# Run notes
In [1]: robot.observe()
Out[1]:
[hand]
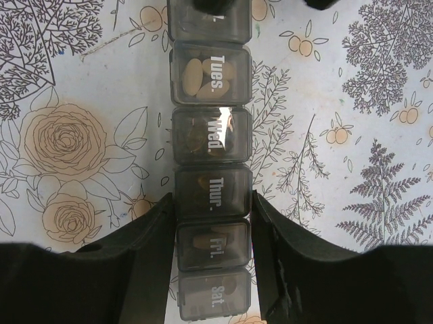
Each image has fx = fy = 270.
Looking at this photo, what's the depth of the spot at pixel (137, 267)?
approximately 7.2 cm
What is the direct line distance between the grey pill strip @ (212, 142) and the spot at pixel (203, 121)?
approximately 1.1 cm
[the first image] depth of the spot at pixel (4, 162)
approximately 13.0 cm
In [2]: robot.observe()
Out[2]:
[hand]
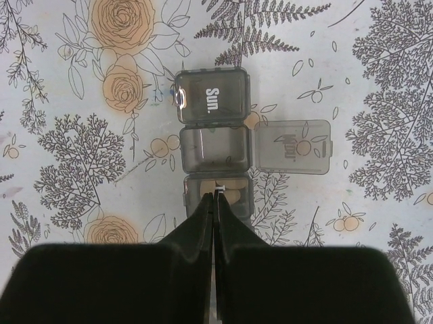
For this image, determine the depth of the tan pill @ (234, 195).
approximately 15.4 cm
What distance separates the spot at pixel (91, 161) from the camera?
approximately 17.7 cm
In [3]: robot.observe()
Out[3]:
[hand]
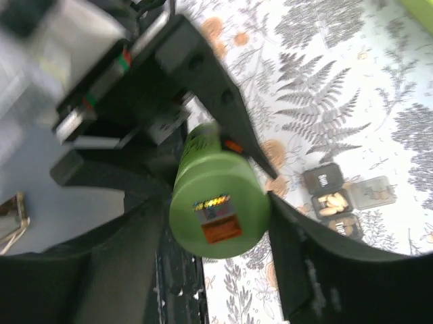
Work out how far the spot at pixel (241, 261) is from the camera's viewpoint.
approximately 34.2 cm
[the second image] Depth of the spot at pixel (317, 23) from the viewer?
approximately 15.0 cm
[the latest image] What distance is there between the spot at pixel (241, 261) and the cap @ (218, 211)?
approximately 24.1 cm
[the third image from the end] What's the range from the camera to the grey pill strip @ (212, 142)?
approximately 12.8 cm
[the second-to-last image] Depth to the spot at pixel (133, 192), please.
approximately 17.9 cm
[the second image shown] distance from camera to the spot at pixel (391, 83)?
approximately 15.4 cm
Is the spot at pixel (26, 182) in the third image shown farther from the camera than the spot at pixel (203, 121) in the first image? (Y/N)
Y
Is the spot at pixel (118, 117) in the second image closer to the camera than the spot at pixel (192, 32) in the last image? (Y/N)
N
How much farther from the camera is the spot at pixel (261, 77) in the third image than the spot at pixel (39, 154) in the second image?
18.1 cm
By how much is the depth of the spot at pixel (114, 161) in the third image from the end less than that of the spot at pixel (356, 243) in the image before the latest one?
3.4 cm
